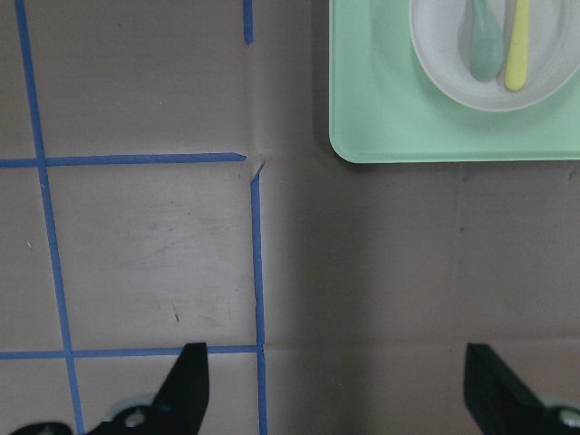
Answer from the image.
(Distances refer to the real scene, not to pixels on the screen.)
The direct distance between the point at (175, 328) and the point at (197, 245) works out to 0.110 metres.
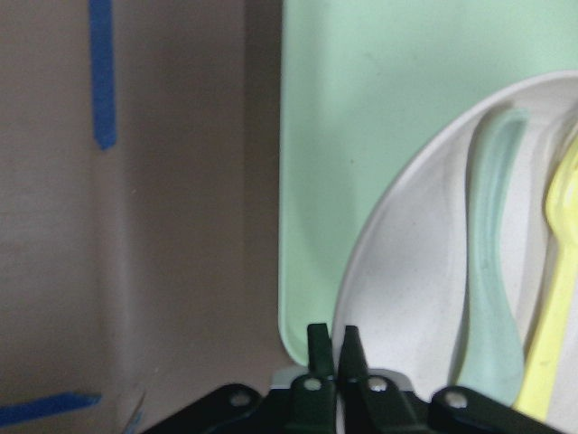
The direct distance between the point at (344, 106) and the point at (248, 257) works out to 0.085 metres.
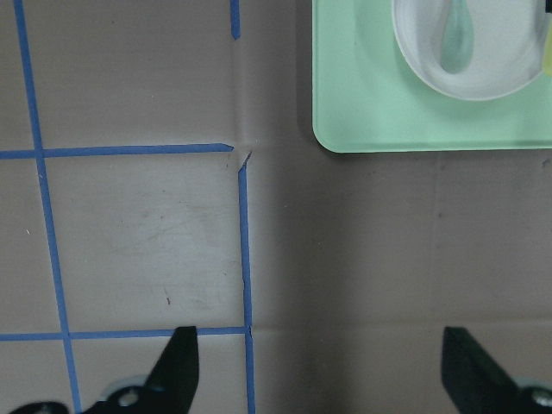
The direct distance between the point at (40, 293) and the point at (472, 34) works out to 0.612 metres.
